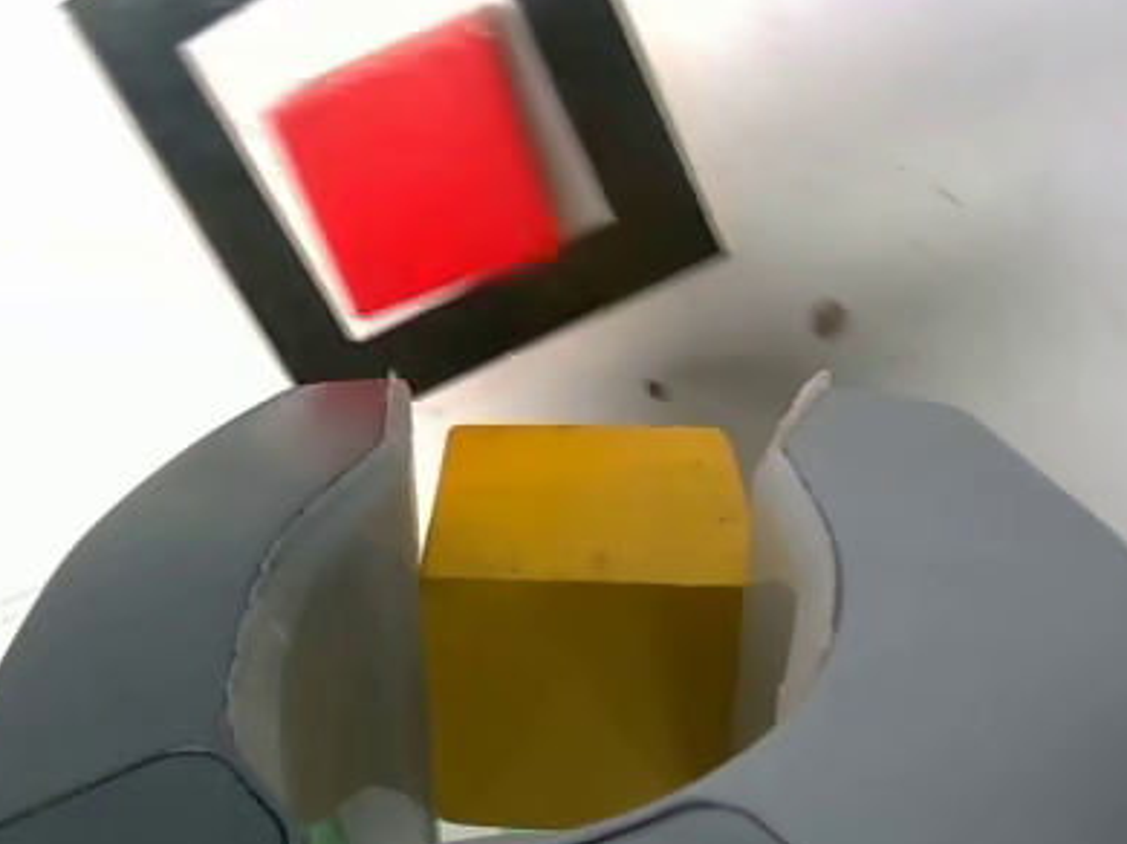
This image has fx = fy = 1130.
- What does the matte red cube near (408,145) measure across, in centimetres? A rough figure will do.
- 4 centimetres
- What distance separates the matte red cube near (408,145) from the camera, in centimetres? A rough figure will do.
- 19 centimetres
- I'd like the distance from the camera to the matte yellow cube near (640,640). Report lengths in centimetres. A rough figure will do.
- 12 centimetres
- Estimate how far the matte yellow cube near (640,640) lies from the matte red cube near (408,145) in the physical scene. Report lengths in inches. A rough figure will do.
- 4 inches
